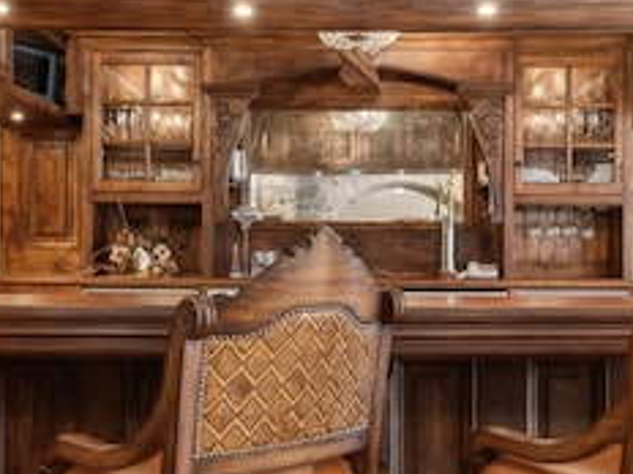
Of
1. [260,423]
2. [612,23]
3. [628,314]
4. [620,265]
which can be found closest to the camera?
[260,423]

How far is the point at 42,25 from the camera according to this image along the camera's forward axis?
3090mm

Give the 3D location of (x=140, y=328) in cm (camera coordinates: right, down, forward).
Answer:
(-40, 21, 209)

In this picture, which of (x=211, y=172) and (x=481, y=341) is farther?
(x=211, y=172)

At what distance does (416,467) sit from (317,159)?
406 centimetres

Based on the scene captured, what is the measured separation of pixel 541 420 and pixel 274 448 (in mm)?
1100

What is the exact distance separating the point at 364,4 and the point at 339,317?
4.71ft

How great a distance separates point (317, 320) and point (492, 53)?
470 cm

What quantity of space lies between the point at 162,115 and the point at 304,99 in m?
0.95

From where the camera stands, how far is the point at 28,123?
247 inches

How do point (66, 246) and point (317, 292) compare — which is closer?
point (317, 292)

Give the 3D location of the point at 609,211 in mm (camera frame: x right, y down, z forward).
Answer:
(2020, -176, 5976)

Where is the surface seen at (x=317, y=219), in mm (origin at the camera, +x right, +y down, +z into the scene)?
(27, -115, 6224)

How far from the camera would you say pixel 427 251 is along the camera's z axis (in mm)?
6140

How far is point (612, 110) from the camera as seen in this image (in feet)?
19.2

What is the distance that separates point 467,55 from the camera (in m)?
5.86

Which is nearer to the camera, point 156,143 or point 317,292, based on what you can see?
point 317,292

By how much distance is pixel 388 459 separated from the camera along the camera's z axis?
2.32 meters

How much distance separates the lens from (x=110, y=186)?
6.01m

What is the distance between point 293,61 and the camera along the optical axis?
5882mm

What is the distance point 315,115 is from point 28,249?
2153 millimetres

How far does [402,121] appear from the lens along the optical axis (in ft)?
20.5

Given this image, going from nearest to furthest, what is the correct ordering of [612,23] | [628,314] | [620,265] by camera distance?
1. [628,314]
2. [612,23]
3. [620,265]
